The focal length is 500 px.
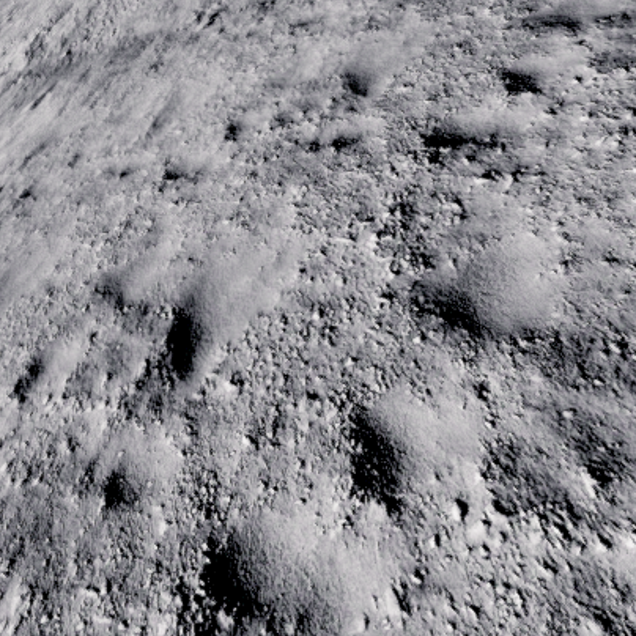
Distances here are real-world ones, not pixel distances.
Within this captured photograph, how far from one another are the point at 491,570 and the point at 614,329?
4.95 feet

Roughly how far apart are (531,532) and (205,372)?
279 cm

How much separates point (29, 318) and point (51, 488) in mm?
2867

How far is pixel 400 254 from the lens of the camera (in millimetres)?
4063

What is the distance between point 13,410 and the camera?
5.29 m

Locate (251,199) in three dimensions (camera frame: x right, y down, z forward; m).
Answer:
(-0.73, -1.36, 5.85)

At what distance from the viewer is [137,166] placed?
27.1ft

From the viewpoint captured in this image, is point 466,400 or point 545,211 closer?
point 466,400

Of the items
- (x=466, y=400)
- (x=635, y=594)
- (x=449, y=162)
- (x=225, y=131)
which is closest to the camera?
(x=635, y=594)

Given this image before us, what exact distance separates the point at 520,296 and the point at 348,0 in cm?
783

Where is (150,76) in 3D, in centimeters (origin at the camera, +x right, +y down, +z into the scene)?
(-353, -522, 1127)

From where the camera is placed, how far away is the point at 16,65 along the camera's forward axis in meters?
19.4

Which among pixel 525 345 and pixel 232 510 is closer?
pixel 525 345

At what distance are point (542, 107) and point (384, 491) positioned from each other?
3.75 meters

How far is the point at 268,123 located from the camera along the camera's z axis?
701 cm

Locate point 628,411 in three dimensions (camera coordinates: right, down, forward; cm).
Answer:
(162, 49, 244)

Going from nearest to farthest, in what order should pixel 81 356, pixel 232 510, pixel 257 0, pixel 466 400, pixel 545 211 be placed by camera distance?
pixel 466 400
pixel 232 510
pixel 545 211
pixel 81 356
pixel 257 0

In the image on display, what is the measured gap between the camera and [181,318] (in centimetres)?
494

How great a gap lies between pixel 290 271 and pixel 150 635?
9.19 feet

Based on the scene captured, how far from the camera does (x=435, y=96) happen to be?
542 cm

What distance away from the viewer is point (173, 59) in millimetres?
11315

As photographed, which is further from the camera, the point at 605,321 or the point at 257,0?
the point at 257,0

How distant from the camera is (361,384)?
3419mm
